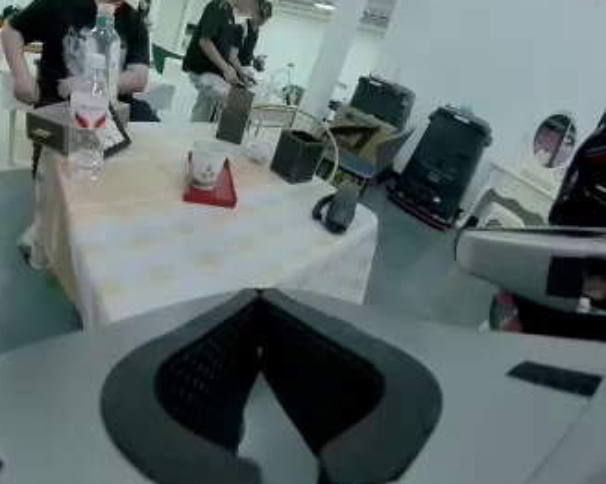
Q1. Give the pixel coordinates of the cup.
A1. (207, 167)

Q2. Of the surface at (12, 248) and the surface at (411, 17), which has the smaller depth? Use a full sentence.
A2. In the comparison between the surface at (12, 248) and the surface at (411, 17), the closer to the camera is the surface at (12, 248).

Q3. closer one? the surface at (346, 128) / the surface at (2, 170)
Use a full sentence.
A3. Between the surface at (2, 170) and the surface at (346, 128), the nearer to the camera turns out to be the surface at (2, 170).

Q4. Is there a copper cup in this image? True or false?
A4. false

